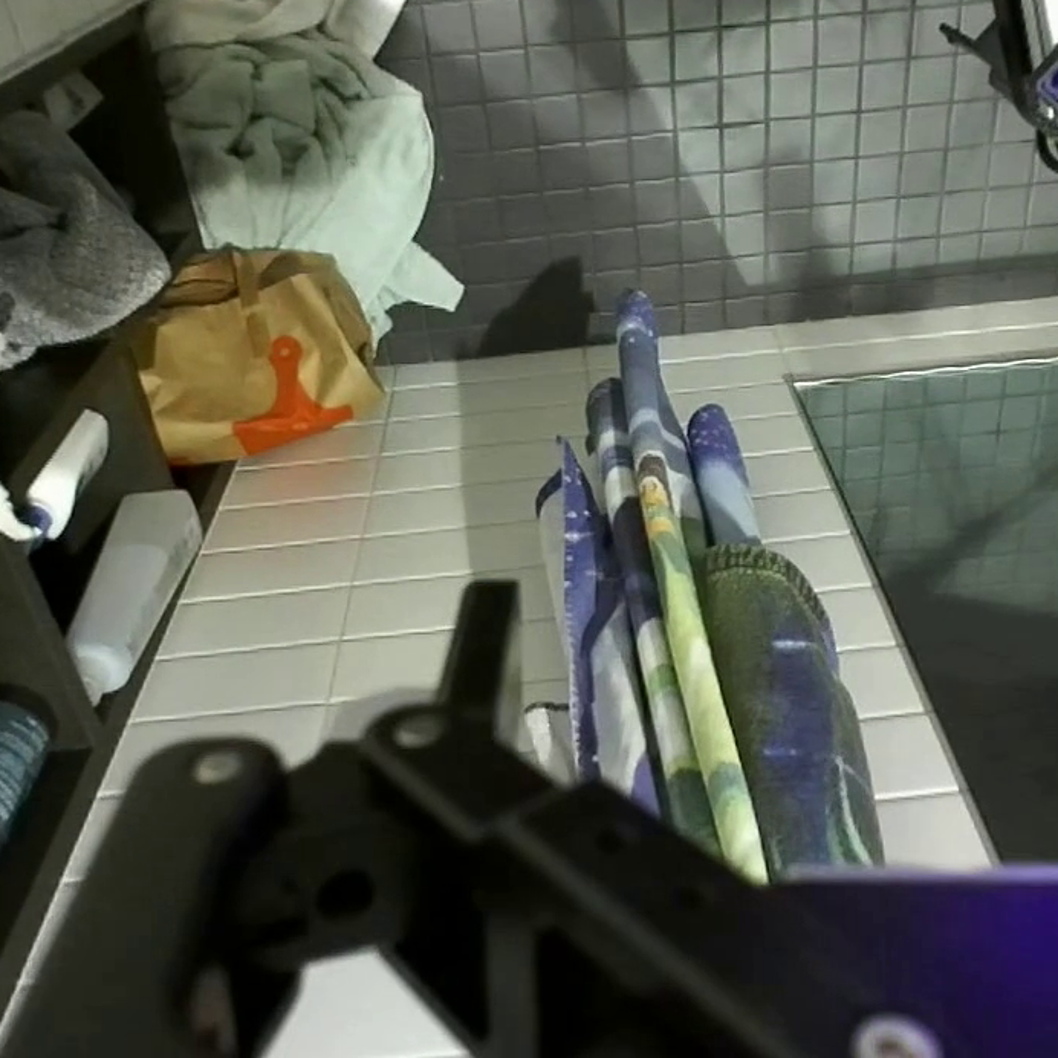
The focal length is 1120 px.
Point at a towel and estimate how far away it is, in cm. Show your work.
Pixel: (300, 127)
Opposite edges: (185, 172), (425, 113)
Apparent size = sqrt((425 - 185)**2 + (172 - 113)**2) = 247 px
Physical size ~ 25.5 cm
Distance from the camera = focal length * physical size / apparent size = 1120 * 25.5 / 247 = 115.6 cm
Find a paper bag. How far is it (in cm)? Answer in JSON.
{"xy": [253, 349], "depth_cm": 105.5}
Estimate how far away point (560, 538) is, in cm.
85.1
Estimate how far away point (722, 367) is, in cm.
134.9
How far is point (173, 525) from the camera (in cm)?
99.1
